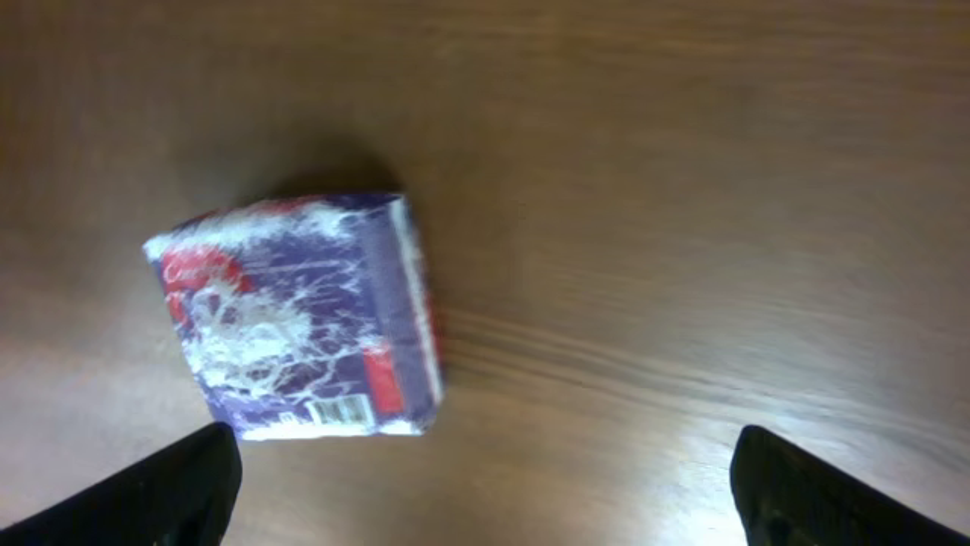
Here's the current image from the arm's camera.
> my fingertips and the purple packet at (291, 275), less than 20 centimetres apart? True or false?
True.
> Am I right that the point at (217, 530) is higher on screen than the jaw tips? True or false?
False.
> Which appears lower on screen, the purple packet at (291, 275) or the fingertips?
The fingertips.
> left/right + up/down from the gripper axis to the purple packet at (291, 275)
8.7 centimetres to the left; 2.4 centimetres down.
